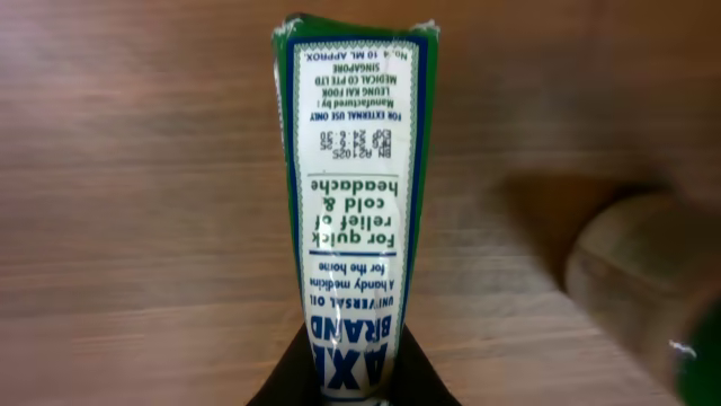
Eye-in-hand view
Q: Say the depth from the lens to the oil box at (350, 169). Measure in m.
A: 0.062 m
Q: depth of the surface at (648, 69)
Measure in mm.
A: 144 mm
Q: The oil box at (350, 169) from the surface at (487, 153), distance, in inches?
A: 4.1 in
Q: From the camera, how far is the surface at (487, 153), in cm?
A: 15.0 cm
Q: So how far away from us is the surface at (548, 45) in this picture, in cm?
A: 13.8 cm
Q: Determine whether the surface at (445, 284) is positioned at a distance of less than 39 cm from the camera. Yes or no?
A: yes
